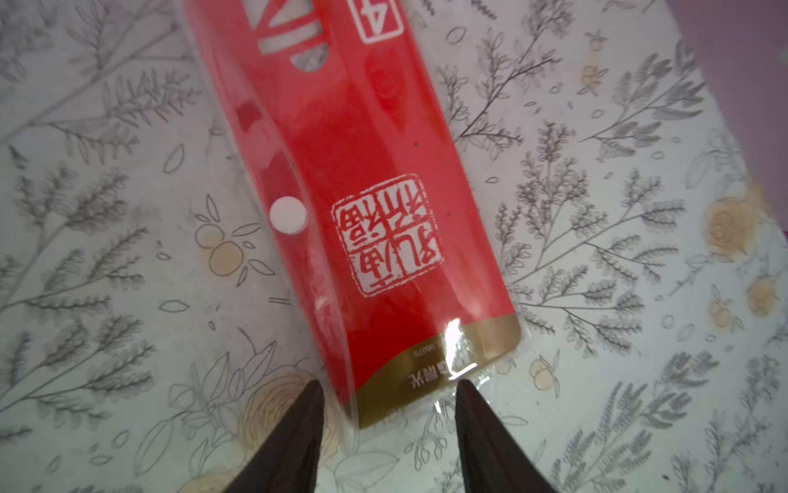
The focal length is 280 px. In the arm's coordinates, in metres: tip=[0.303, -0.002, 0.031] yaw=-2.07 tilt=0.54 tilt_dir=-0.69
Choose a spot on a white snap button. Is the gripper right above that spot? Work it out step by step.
White snap button: at (288, 211)
Going straight down, the gripper lands at: (383, 384)
Offset right in the picture ≈ -0.034 m
Offset up in the picture ≈ 0.060 m
Picture right, in the arm's axes = (cos(yaw), sin(yaw)) = (cos(-2.07), sin(-2.07)) = (-0.479, -0.878)
Picture up, in the arm's axes = (-sin(yaw), cos(yaw)) = (0.878, -0.479)
Move = offset right × picture right + offset up × picture up = -0.034 × (-0.479, -0.878) + 0.060 × (0.878, -0.479) = (0.069, 0.001) m
Target = tip + move = (0.303, -0.002) + (0.069, 0.001) = (0.372, -0.001) m
Length of the move = √(0.069² + 0.001²) = 0.069 m
Lined up (within 0.02 m)? 0.069 ≥ 0.02, so no
